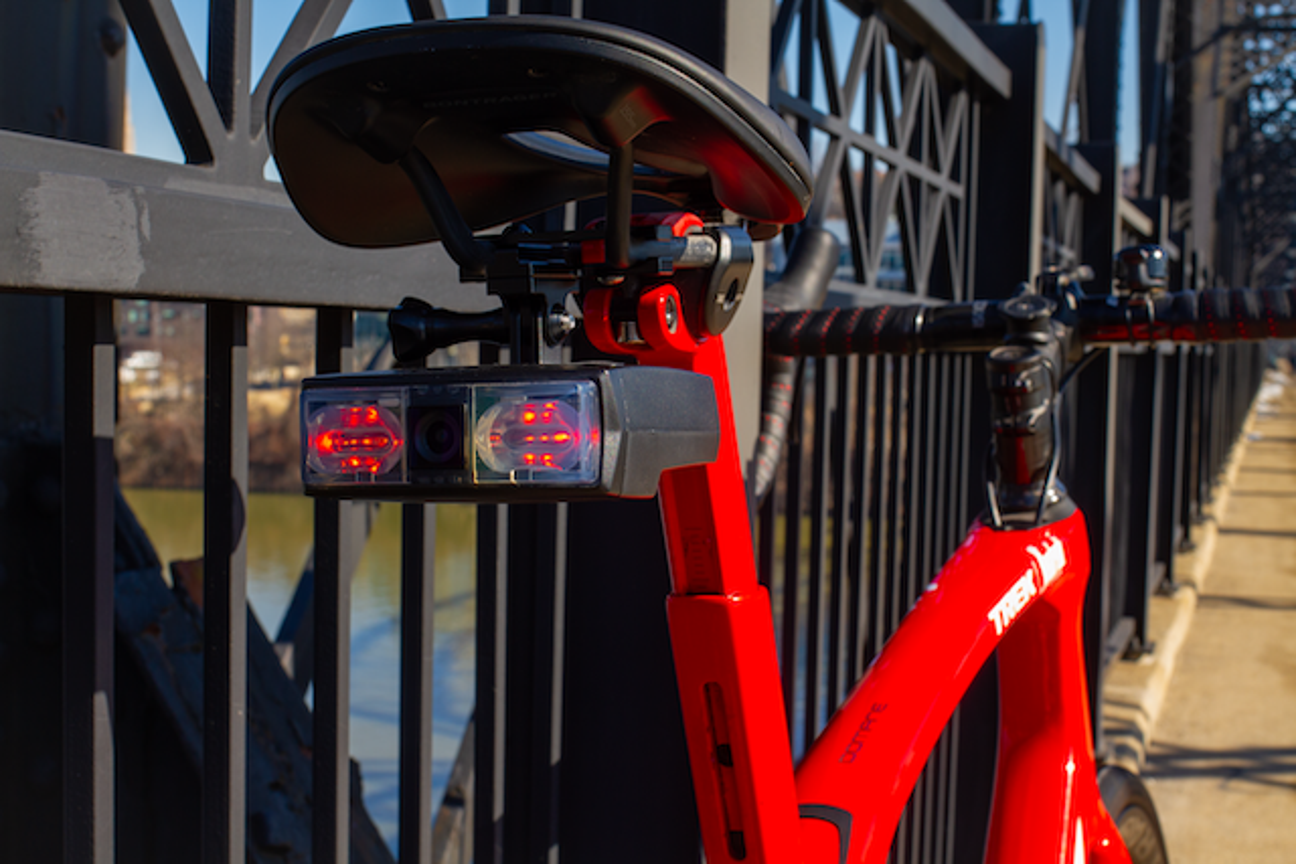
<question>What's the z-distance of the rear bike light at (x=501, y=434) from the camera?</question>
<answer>0.51 metres, roughly.</answer>
